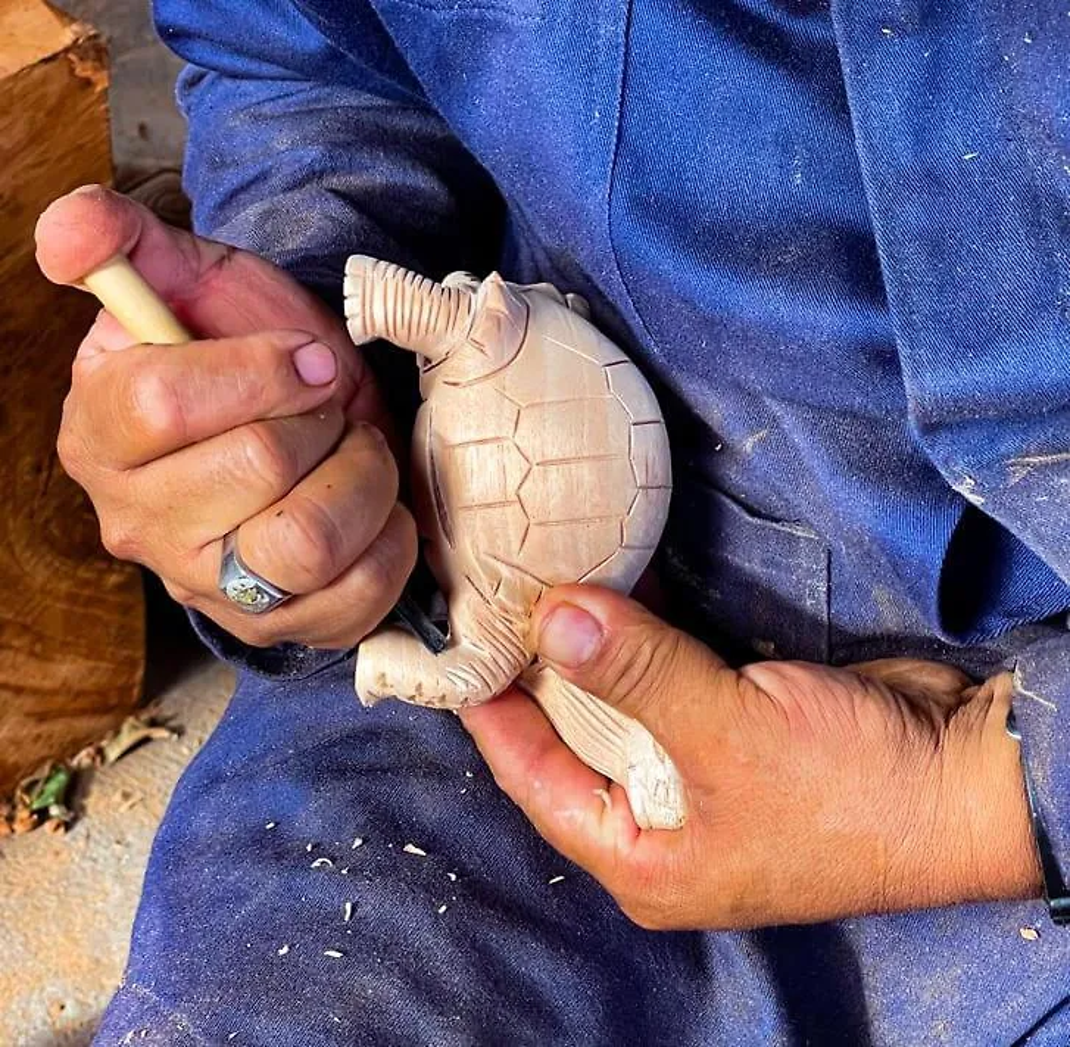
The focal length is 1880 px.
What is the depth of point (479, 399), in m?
0.516
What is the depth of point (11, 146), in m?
0.642
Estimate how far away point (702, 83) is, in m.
0.503
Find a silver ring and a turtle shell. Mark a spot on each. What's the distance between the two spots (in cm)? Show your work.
Silver ring: at (246, 582), depth ≈ 49.2 cm
Turtle shell: at (554, 461), depth ≈ 51.8 cm
Gap in the image plane ≈ 8.7 cm
Depth gap = 51.8 − 49.2 = 2.6 cm
Distance = √(gap in the image plane² + depth gap²) = √(8.7² + 2.6²) = 9.1 cm
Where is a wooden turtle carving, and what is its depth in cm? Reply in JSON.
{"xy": [521, 499], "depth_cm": 51.8}
